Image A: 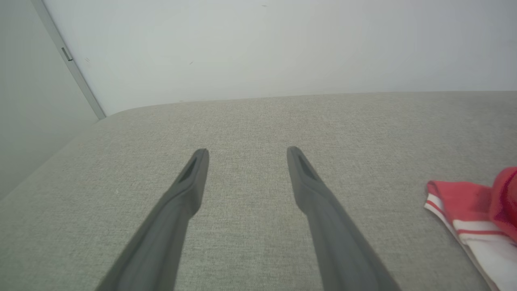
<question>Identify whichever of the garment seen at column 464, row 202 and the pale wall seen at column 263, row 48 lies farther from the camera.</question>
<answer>pale wall</answer>
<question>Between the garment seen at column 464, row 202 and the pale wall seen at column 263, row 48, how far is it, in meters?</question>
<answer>0.498</answer>
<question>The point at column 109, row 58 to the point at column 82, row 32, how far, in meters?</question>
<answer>0.088</answer>
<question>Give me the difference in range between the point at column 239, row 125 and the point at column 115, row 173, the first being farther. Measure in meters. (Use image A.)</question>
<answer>0.066</answer>
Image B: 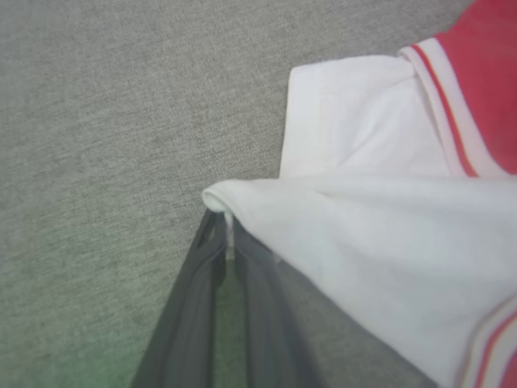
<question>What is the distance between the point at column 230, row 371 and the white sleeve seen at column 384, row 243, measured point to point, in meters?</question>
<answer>0.067</answer>
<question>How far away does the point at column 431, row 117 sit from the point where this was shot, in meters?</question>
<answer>0.107</answer>
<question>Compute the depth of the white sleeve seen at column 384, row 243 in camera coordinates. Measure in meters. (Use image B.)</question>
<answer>0.094</answer>
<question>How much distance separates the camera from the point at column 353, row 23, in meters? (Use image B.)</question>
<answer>0.126</answer>
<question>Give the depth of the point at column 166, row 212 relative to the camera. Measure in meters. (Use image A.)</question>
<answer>0.071</answer>
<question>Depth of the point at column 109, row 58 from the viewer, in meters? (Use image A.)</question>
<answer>0.565</answer>
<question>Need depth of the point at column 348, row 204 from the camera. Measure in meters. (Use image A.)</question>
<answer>0.186</answer>
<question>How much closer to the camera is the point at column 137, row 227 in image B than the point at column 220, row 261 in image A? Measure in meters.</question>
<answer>0.060</answer>
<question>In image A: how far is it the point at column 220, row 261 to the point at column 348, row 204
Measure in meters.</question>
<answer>0.125</answer>
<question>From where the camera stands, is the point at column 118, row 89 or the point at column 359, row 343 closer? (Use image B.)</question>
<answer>point at column 359, row 343</answer>
